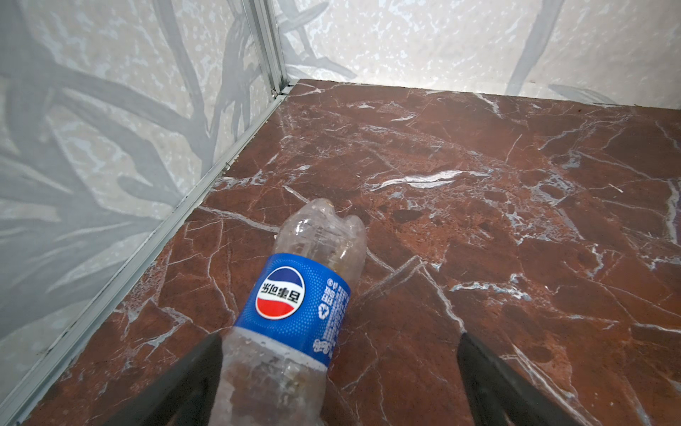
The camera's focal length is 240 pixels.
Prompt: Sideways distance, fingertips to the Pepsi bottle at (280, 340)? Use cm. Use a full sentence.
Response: With respect to the gripper tips, the lateral displacement of the Pepsi bottle at (280, 340) is 2.7 centimetres left.

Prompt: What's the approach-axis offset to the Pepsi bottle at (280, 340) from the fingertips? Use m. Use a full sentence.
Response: In the pointing direction, the distance still to close between the jaws and the Pepsi bottle at (280, 340) is 0.016 metres.

